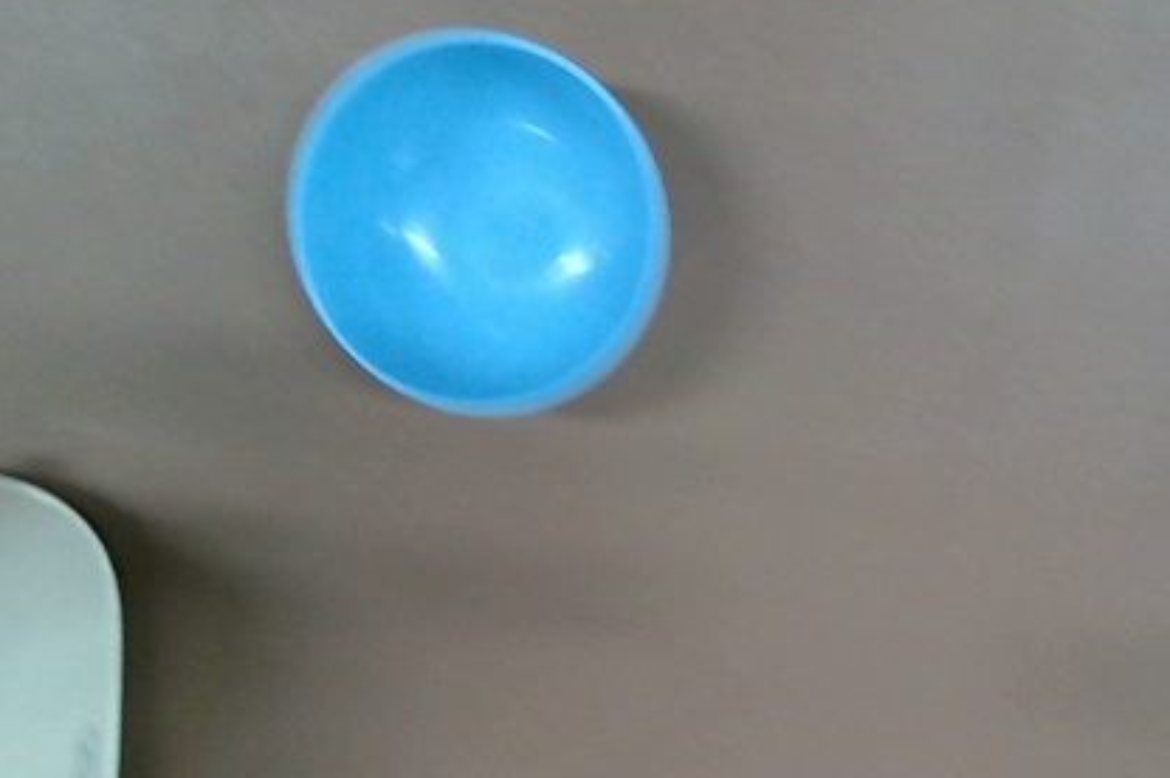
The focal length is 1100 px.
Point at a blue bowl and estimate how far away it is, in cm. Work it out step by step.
Location: (477, 210)
Edges: (477, 29), (477, 412)
Size in pixels = 412 - 29 = 383 px
Actual size ≈ 13.8 cm
Distance from the camera = focal length * actual size / size in pixels = 1100 * 13.8 / 383 = 39.6 cm
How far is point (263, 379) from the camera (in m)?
0.462
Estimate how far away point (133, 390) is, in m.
0.463
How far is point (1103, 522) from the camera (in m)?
0.472
